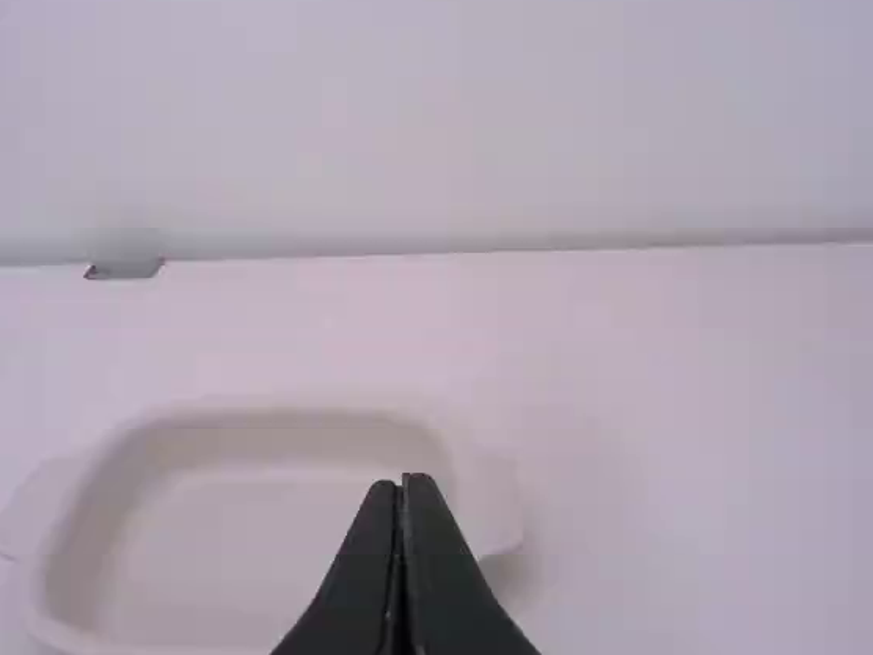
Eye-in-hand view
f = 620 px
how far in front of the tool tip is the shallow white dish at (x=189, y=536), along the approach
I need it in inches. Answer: About 6.2 inches along the axis.
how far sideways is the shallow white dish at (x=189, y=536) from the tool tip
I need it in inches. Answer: About 4.3 inches to the left, I think.
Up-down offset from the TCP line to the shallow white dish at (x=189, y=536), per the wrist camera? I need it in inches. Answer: 7.2 inches down in the wrist view.
